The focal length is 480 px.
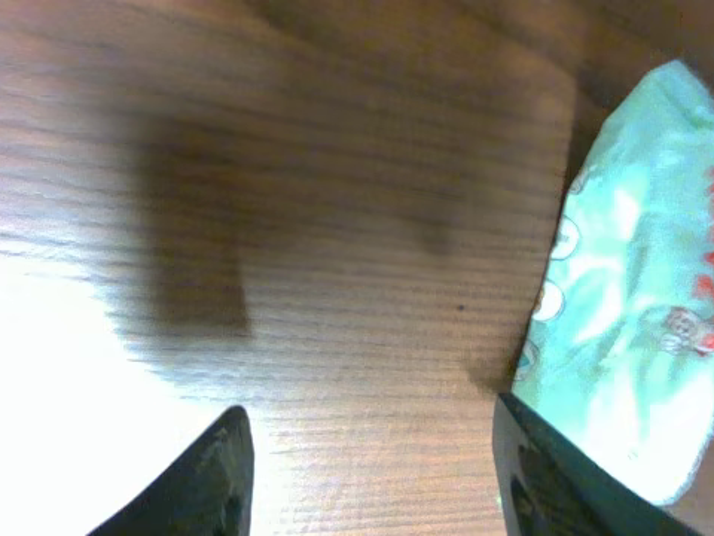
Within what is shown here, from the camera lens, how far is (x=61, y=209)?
0.097m

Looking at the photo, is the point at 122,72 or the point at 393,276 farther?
the point at 393,276

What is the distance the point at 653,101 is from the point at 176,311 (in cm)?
12.7

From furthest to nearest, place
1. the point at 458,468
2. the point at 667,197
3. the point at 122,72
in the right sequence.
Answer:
the point at 458,468, the point at 667,197, the point at 122,72

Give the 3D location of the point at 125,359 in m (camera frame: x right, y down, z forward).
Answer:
(-0.052, 0.020, 0.108)

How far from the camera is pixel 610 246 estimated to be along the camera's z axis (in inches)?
4.86

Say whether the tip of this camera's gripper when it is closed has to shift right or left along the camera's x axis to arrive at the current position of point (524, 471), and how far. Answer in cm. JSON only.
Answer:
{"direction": "right", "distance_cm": 2.3}

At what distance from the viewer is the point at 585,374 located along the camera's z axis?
12.4cm

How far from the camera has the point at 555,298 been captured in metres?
0.133

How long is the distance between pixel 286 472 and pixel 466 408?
0.055m

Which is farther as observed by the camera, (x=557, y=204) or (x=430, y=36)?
(x=557, y=204)

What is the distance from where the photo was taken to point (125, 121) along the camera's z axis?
97mm

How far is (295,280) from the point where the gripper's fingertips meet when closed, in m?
0.041

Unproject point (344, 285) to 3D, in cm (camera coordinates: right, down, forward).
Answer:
(-0.3, 0.4, 12.1)

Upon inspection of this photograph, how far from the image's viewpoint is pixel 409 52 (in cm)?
11.1

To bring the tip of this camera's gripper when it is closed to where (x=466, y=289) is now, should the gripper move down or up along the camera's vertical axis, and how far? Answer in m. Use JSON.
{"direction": "up", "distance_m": 0.029}

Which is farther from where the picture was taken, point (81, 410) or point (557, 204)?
point (557, 204)

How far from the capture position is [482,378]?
5.58 inches

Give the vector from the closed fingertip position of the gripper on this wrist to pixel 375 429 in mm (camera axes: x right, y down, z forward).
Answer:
(5, 10, 39)

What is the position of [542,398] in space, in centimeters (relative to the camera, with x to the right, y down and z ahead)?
(5.1, 3.6, 13.3)

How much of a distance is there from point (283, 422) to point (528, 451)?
0.229 feet

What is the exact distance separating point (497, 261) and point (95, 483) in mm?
115

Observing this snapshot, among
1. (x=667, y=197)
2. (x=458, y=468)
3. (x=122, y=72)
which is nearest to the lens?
(x=122, y=72)

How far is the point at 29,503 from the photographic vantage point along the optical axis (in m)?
0.109

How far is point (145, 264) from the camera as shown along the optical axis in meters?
0.105

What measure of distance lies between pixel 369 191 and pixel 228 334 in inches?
1.88
